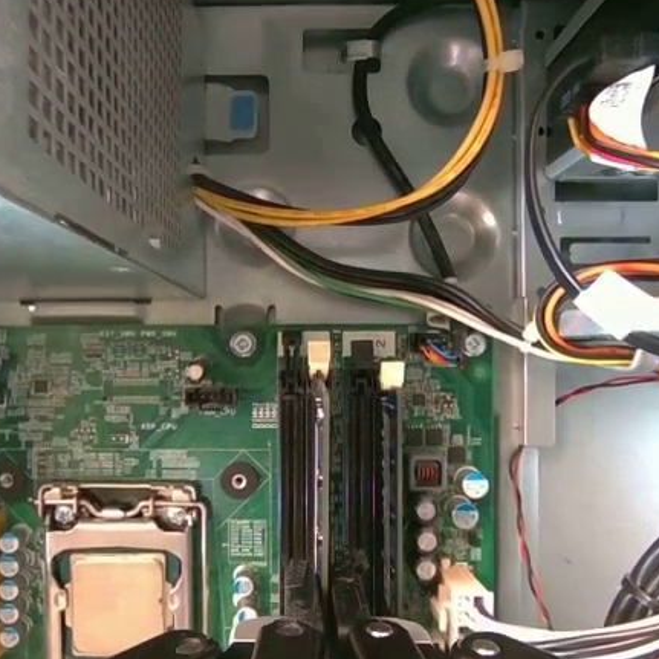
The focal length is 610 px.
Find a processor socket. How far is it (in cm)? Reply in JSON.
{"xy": [121, 590], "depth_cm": 18.7}
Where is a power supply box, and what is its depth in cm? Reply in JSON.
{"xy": [57, 115], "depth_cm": 7.9}
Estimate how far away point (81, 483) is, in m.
0.191
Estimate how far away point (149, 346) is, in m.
0.194
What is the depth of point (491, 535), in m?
0.187
